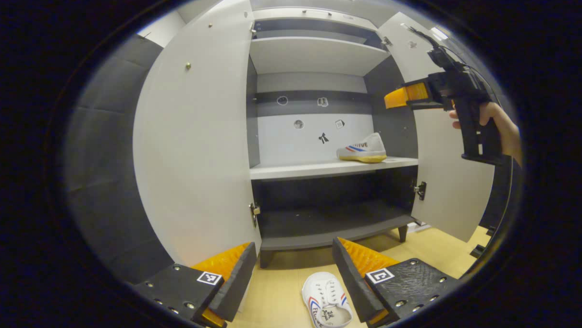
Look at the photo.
distance from point (401, 109) to point (357, 188) (mm)? Digits only.
407
distance from the shoe cabinet seen at (322, 61) to point (378, 67) (mm)? Digits only.
245
distance from point (303, 61) to point (365, 124) (mm)? Digits only.
407
distance from point (313, 249) to point (309, 100) (mm)? Digits only.
644
Checking: how far is point (357, 188) from my camera right now (mm)? Digits only.
609
Find the distance between the shoe cabinet seen at (322, 61) and the camera. In mm, please. Digits only.
488
does point (313, 249) sit further than 300 mm away from the lens
Yes or no?
yes
Give me the depth of point (303, 61). In mm, please. Digits only.
487
